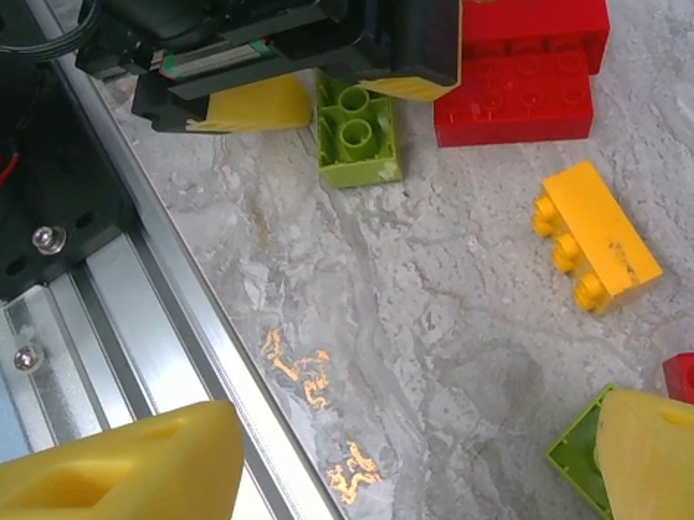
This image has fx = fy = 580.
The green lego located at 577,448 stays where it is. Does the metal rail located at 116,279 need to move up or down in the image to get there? down
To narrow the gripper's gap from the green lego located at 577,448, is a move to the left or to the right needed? right
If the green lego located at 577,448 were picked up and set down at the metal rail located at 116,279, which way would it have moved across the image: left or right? left
